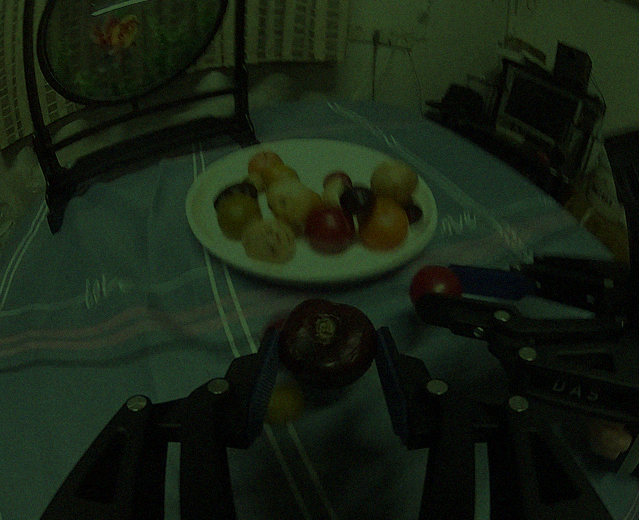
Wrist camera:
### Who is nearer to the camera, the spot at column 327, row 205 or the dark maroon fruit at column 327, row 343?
Closer: the dark maroon fruit at column 327, row 343

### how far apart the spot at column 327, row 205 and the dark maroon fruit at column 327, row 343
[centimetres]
I get 14.6 cm.

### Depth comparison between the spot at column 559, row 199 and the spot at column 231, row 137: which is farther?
The spot at column 559, row 199 lies farther out.

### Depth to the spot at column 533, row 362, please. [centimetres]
Around 7.0 cm.

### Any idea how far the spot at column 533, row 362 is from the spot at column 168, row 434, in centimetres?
11.9 cm or so.

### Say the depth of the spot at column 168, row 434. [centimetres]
That's 6.2 cm.

